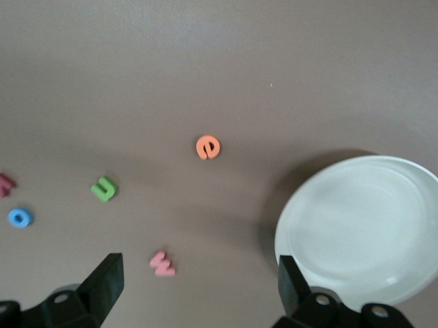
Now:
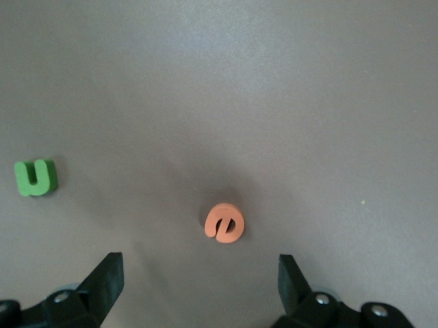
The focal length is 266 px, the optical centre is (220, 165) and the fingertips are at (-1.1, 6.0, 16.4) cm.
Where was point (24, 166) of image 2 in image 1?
[96, 186]
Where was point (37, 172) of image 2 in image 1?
[104, 185]
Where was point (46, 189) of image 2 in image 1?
[113, 191]
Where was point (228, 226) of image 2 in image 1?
[210, 147]
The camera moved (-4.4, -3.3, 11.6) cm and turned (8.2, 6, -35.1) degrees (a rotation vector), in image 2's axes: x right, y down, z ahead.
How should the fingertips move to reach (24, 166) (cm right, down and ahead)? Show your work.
Match in image 1: (96, 186)
Lens distortion: small
With the camera's turn undone = (96, 186) rotated by (-8.2, -6, 35.1) degrees = (61, 136)
Shift in x = 61 - 24 = 37 px
Pixels from centre = 61 - 220 = -159 px
Depth = (focal length * move right - pixels from centre * move ahead) / shift = (266 * (-4.4) - (-159) * 11.6) / 37 = (-1170.4 - (-1844.4)) / 37 = 674 / 37 = 18.2 cm
Right of the camera ≈ -13.7 cm
Down from the camera ≈ 0.1 cm
Offset = (right, down, depth) - fingertips = (-13.7, 0.1, 18.2) - (-1.1, 6.0, 16.4) = (-12.6, -5.9, 1.8) cm
Between the fingers? no
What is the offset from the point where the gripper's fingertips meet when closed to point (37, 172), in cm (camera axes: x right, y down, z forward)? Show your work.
Match in image 1: (104, 185)
Lens distortion: small
With the camera's turn undone = (104, 185) rotated by (-8.2, -6, 35.1) degrees = (69, 140)
Shift in x = 69 - 37 = 32 px
Pixels from centre = 69 - 220 = -151 px
Depth = (focal length * move right - pixels from centre * move ahead) / shift = (266 * (-4.4) - (-151) * 11.6) / 32 = (-1170.4 - (-1751.6)) / 32 = 581.2 / 32 = 18.2 cm
Right of the camera ≈ -12.7 cm
Down from the camera ≈ 0.5 cm
Offset = (right, down, depth) - fingertips = (-12.7, 0.5, 18.2) - (-1.1, 6.0, 16.4) = (-11.6, -5.5, 1.8) cm
Between the fingers? no
